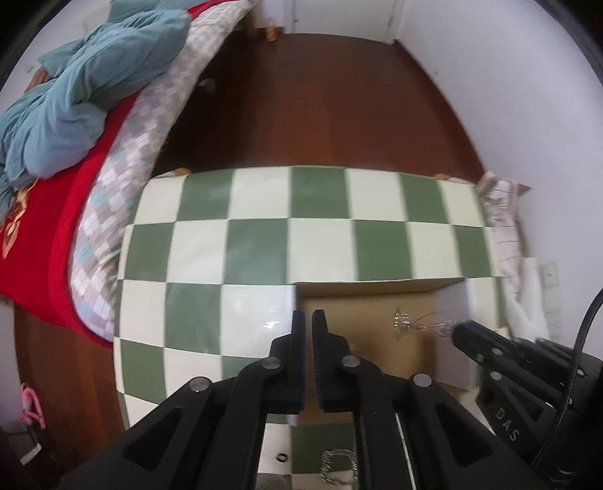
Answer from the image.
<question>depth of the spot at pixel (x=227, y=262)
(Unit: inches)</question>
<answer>approx. 10.2 in</answer>
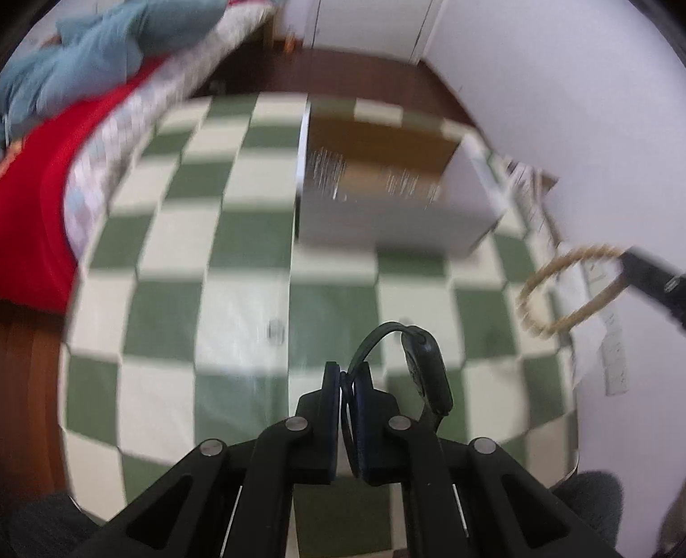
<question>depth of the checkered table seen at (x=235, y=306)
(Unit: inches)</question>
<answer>approx. 8.4 in</answer>
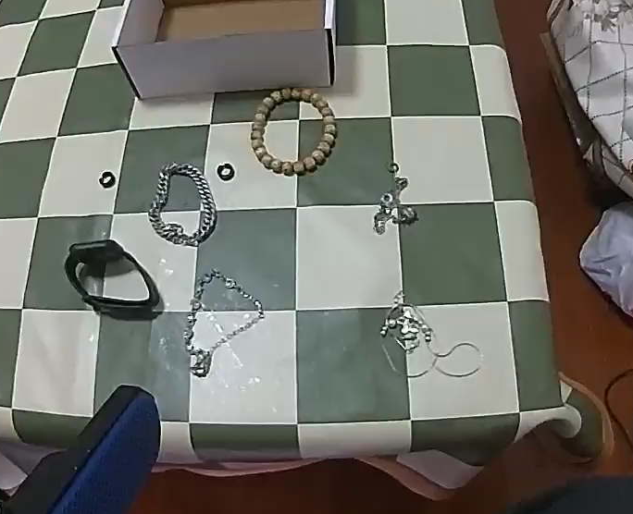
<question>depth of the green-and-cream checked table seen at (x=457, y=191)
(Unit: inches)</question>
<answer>approx. 17.0 in</answer>
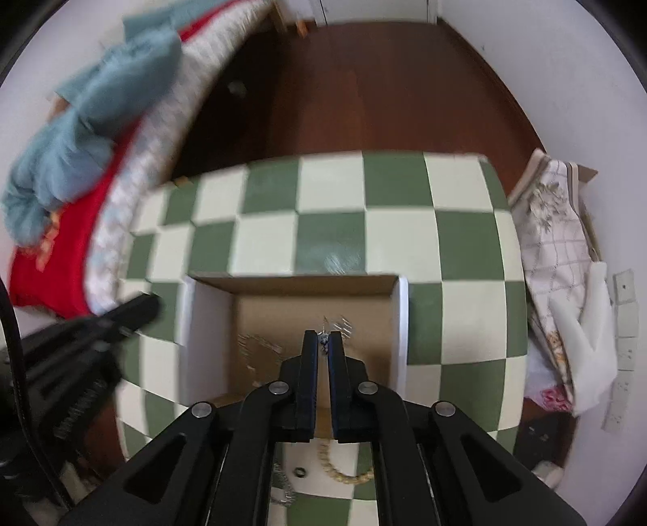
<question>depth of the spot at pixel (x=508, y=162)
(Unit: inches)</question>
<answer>approx. 27.0 in</answer>
